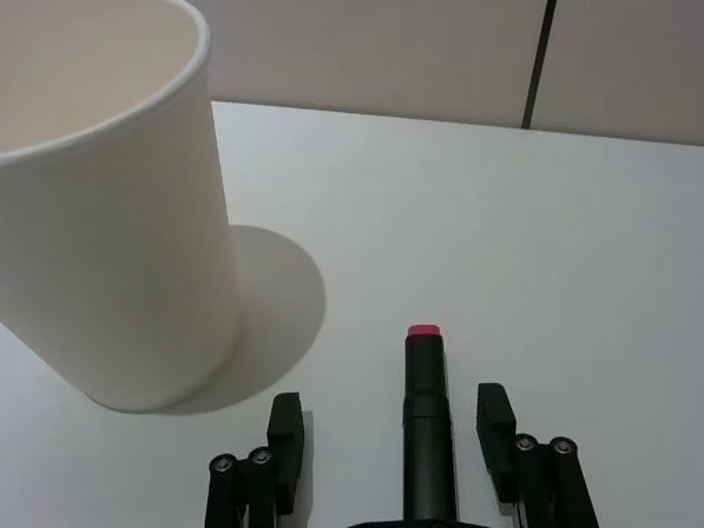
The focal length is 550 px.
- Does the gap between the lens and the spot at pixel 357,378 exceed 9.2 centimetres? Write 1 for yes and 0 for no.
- 1
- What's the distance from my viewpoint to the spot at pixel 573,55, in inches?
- The camera is separated from the spot at pixel 573,55 by 11.1 inches.
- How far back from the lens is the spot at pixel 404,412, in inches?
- The spot at pixel 404,412 has a depth from the camera of 7.1 inches.
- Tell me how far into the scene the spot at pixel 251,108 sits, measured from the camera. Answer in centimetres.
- Seen from the camera, the spot at pixel 251,108 lies at a depth of 31.8 centimetres.
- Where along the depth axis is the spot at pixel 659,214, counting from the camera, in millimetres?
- In this image, the depth of the spot at pixel 659,214 is roughly 251 millimetres.
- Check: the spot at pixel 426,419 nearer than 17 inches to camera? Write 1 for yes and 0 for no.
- 1
